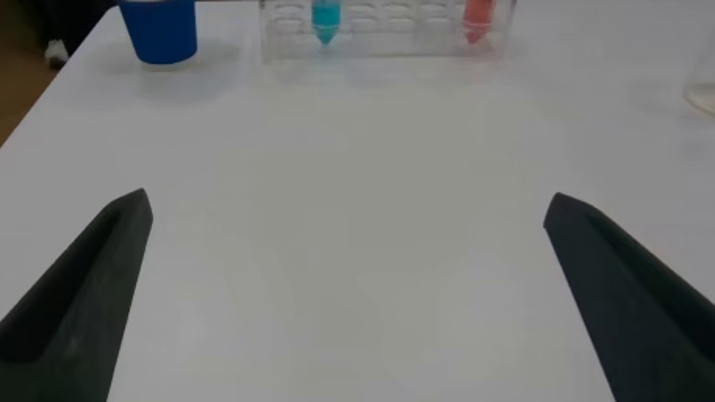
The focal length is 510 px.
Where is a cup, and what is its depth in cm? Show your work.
Pixel: (155, 27)
Endpoints: (121, 8), (194, 5)
Apparent size = sqrt((194 - 121)**2 + (8 - 5)**2) = 73 px
Physical size ~ 6.3 cm
Distance = focal length * physical size / apparent size = 510 * 6.3 / 73 = 44.0 cm
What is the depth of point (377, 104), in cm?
43.5
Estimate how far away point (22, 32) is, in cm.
232.9
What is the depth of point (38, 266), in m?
0.303
